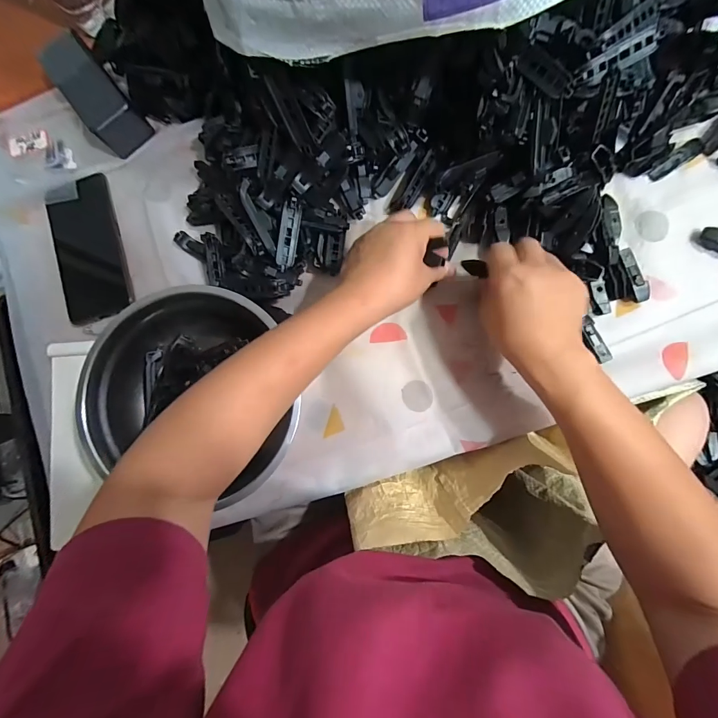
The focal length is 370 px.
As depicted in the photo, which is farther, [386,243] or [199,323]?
[199,323]

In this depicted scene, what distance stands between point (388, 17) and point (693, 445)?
546mm

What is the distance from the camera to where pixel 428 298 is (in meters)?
0.380

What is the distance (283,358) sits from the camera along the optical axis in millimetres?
258

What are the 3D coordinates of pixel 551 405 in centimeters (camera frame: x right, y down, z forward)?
(14.8, 3.5, 28.0)

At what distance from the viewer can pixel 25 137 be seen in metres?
0.420

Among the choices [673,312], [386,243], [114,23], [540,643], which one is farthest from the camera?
[114,23]

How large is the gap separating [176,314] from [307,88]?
0.247m

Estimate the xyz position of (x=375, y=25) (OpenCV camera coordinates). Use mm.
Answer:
(11, -221, 242)

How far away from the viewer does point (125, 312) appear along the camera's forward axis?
1.162ft

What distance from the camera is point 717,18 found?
335mm

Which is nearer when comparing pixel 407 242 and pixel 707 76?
pixel 407 242

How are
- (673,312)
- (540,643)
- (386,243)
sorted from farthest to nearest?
(673,312) → (386,243) → (540,643)

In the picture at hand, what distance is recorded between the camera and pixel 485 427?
1.179 feet

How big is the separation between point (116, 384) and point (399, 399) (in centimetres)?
28.2

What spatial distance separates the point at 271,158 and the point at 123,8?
1.038 ft

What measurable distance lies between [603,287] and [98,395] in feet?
1.630

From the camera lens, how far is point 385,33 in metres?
0.245

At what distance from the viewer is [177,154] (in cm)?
42.7

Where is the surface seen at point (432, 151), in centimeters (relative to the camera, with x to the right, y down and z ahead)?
(7.6, -21.4, 37.6)

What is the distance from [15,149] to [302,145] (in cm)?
35.8

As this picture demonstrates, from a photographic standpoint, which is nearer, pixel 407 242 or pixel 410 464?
pixel 407 242

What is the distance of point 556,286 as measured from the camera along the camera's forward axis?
29.0 centimetres
